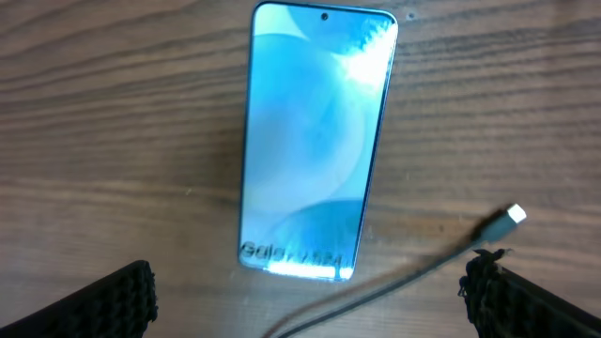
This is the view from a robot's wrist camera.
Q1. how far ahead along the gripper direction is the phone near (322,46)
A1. about 3.8 in

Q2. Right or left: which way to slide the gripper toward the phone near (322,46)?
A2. right

